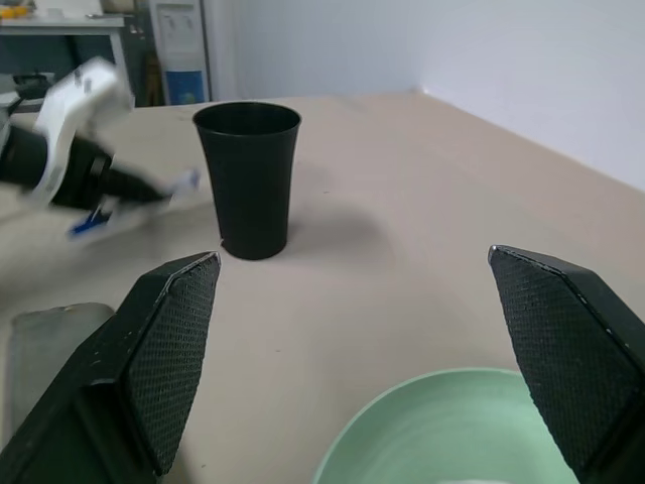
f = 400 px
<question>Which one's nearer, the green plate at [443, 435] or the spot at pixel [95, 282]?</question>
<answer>green plate at [443, 435]</answer>
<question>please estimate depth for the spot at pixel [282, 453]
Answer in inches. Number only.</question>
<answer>7.7</answer>
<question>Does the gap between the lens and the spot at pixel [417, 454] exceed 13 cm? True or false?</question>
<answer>true</answer>
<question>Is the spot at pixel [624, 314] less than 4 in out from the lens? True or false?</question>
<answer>true</answer>
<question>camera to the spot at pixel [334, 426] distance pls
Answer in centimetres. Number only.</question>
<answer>21.1</answer>
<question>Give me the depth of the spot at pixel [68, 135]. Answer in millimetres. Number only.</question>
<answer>280</answer>
